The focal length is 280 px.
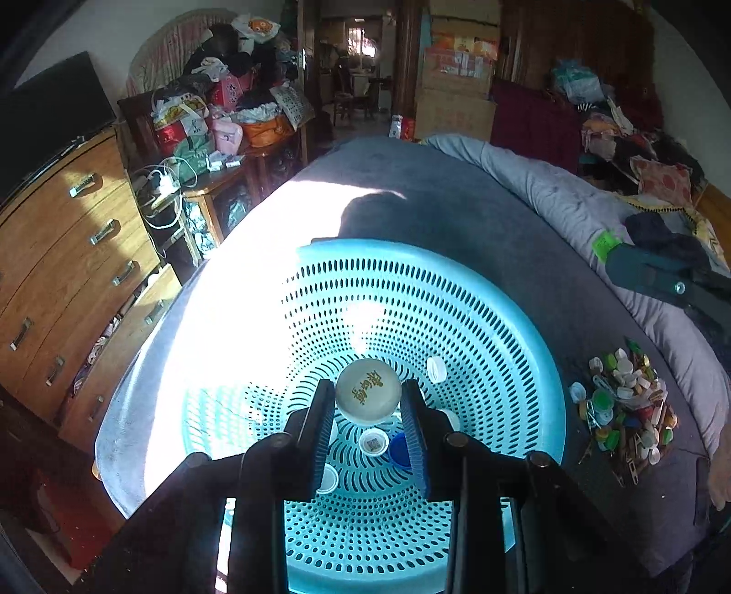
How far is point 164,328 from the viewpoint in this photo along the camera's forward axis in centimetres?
37.7

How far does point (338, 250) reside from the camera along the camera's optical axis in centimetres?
31.8

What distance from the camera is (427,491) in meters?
0.07

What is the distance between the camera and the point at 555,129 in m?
1.03

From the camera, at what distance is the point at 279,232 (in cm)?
53.3

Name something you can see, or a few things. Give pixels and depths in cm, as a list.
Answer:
- grey-blue bedspread [480, 220]: 63.2 cm
- perforated turquoise plastic basket [526, 347]: 25.6 cm

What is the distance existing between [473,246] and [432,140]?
31.50 inches

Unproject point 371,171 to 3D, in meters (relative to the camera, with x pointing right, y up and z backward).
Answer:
(0.015, 0.430, -0.772)

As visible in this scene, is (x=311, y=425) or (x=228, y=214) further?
(x=228, y=214)

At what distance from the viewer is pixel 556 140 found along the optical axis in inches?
41.87

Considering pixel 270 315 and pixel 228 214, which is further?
pixel 228 214

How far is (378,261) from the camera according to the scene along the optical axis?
0.33 m

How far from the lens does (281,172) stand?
1.46m

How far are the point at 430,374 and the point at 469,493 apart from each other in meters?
0.28

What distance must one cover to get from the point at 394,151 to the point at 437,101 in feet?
2.24

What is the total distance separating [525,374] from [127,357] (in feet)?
3.76

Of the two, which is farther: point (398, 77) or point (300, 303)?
point (398, 77)

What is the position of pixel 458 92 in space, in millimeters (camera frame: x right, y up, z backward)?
(510, 1218, -1125)
